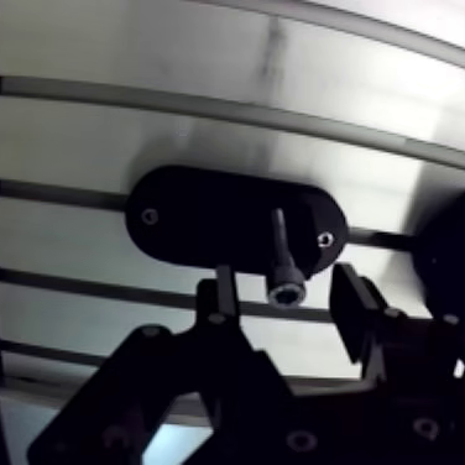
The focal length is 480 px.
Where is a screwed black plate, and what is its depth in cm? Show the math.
Pixel: (197, 209)
Edge pixels: (126, 207), (345, 238)
Apparent size = √((345 − 126)² + (238 − 207)²) = 221 px
Physical size ≈ 10.3 cm
Distance from the camera = focal length × physical size / apparent size = 480 × 10.3 / 221 = 22.4 cm
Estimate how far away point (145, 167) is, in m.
0.212
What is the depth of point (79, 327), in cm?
25.1
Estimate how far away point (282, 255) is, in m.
0.189
